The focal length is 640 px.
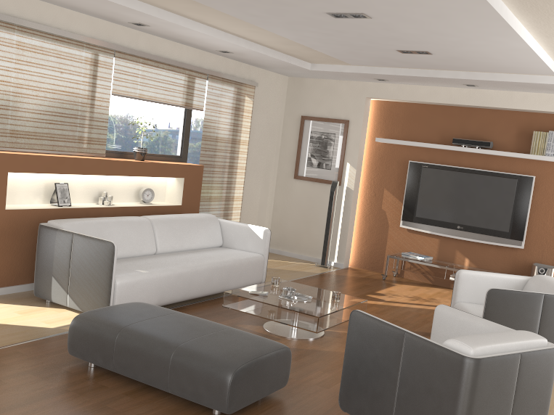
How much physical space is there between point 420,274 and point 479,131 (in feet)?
6.53

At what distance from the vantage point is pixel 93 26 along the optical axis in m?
6.12

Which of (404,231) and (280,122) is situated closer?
(404,231)

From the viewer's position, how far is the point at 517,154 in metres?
7.52

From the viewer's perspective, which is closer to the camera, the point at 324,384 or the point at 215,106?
the point at 324,384

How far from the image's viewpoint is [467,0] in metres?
3.71

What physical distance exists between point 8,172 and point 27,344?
170cm

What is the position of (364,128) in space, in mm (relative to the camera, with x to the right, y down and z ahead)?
(1177, -1064, 8597)

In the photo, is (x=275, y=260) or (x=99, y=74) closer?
(x=99, y=74)

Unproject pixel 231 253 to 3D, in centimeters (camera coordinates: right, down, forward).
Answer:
(-47, 48, 667)

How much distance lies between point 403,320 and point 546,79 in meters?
2.89

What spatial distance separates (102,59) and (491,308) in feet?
13.8

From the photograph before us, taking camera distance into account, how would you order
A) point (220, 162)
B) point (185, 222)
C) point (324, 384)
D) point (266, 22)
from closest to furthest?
point (324, 384), point (266, 22), point (185, 222), point (220, 162)

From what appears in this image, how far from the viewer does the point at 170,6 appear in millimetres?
5547

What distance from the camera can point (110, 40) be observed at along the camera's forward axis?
248 inches

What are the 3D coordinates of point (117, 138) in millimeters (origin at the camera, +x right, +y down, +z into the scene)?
(-1684, -731, 6908)

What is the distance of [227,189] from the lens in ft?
27.1

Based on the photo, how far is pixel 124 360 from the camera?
152 inches

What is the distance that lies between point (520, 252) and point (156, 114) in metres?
4.62

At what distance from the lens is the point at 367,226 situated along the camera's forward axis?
877cm

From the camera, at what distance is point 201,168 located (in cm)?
762

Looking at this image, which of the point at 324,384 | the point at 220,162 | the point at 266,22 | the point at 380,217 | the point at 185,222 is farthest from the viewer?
the point at 380,217

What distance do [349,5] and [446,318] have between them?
2.13 metres
